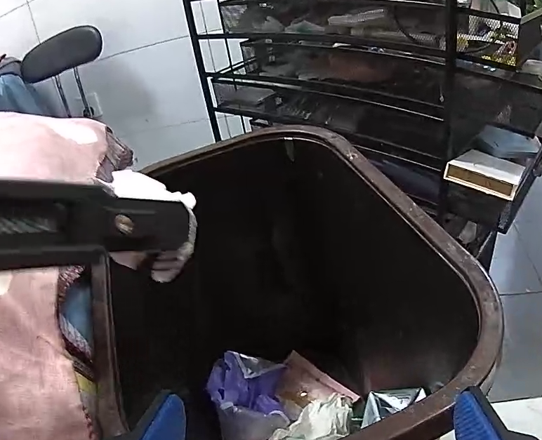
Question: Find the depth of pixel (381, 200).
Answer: 29.0 cm

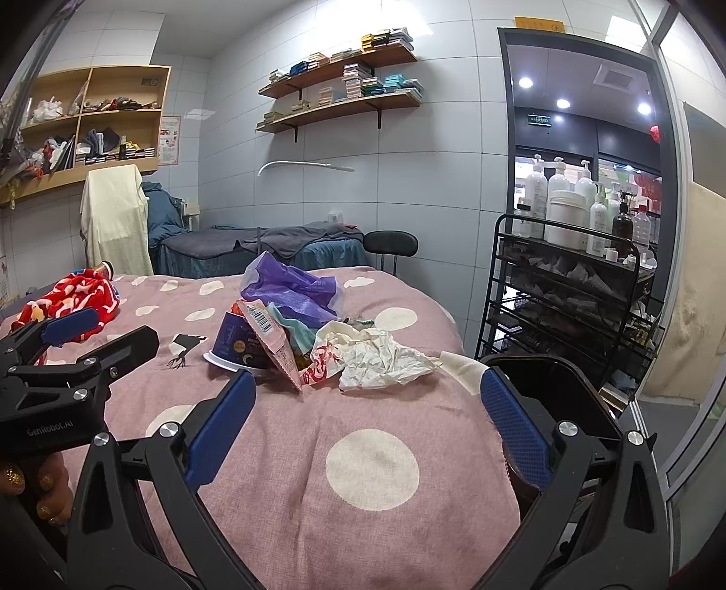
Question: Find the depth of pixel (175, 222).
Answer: 216.9 cm

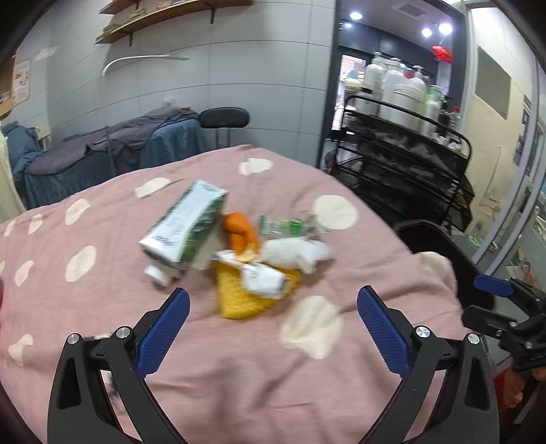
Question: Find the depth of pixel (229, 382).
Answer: 11.8 cm

